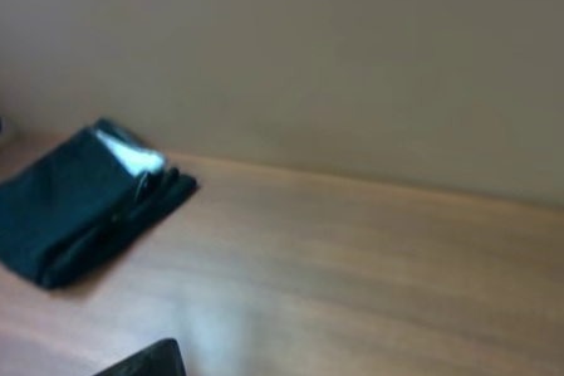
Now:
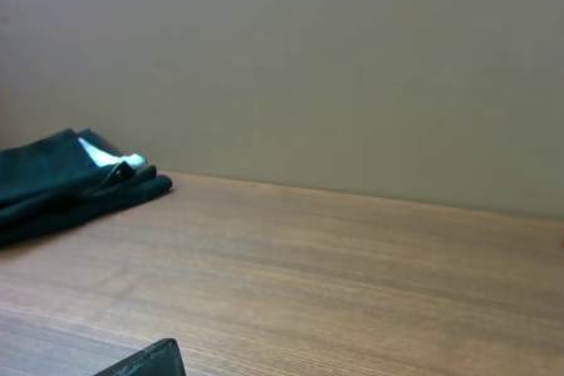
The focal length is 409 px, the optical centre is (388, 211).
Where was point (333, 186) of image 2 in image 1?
[351, 172]
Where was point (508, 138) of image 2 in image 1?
[530, 141]
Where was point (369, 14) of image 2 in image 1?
[369, 16]
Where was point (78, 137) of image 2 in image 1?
[96, 131]
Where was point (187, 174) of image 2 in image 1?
[208, 158]
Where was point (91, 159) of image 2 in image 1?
[115, 161]
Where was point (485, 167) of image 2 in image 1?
[505, 164]
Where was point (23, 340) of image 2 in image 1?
out of view
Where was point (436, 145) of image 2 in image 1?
[453, 143]
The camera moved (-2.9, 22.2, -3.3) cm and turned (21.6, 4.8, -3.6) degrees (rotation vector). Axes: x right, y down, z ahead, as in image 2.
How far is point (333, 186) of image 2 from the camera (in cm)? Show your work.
Match in image 1: (351, 172)
Lens distortion: small
Corrected for the turn = (351, 172) rotated by (-21.6, -4.8, 3.6) degrees = (311, 326)
Shift in y = 326 - 186 = 140 px
Pixels from centre = 326 - 211 = 115 px
Depth = (focal length · move down - pixels from centre · move ahead) / shift = (409 · 22.2 - 115 · (-3.3)) / 140 = (9079.8 - (-379.5)) / 140 = 9459.3 / 140 = 67.6 cm
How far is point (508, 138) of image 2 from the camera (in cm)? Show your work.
Match in image 1: (530, 141)
Lens distortion: small
Corrected for the turn = (530, 141) rotated by (-21.6, -4.8, 3.6) degrees = (493, 305)
Shift in y = 305 - 138 = 167 px
Pixels from centre = 305 - 211 = 94 px
Depth = (focal length · move down - pixels from centre · move ahead) / shift = (409 · 22.2 - 94 · (-3.3)) / 167 = (9079.8 - (-310.2)) / 167 = 9390 / 167 = 56.2 cm
